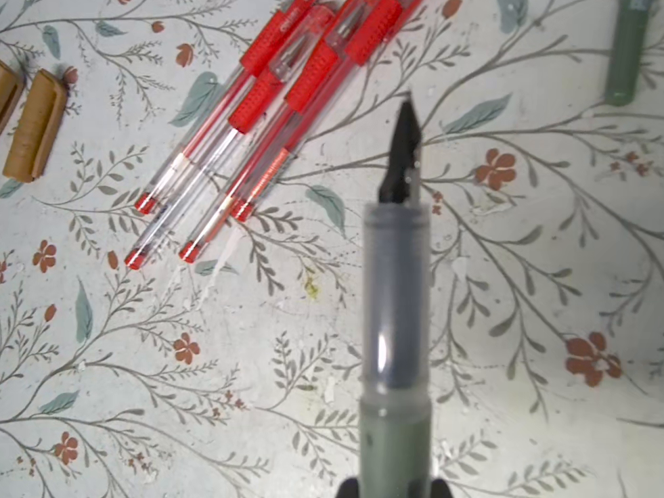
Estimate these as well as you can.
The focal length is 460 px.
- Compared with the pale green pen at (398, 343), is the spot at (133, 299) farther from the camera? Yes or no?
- Yes
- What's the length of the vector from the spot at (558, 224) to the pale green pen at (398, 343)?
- Approx. 11.9 cm
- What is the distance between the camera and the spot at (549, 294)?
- Approx. 16.1 cm
